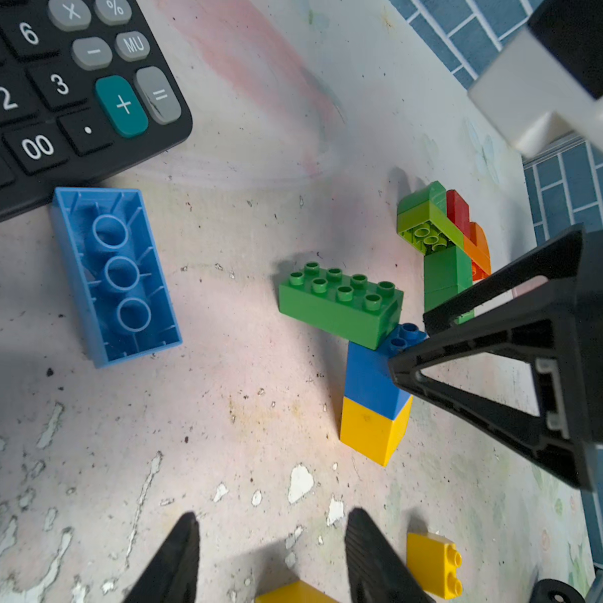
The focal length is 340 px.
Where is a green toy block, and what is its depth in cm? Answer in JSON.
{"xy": [342, 304], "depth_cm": 18.4}
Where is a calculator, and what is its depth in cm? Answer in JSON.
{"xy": [14, 99], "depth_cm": 12.2}
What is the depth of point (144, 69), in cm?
15.8
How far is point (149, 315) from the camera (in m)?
0.138
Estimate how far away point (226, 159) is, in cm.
20.2
